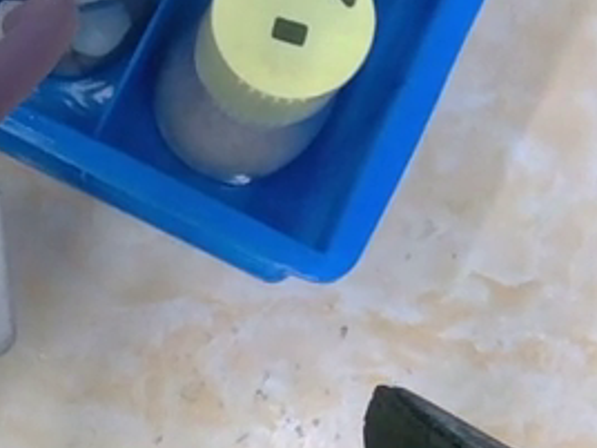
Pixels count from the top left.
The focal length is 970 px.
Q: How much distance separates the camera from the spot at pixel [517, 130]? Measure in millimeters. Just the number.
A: 412
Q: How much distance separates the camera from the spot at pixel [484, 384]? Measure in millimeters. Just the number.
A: 398
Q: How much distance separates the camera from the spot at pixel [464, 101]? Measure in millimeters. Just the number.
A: 409
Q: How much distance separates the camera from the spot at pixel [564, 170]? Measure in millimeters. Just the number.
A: 414
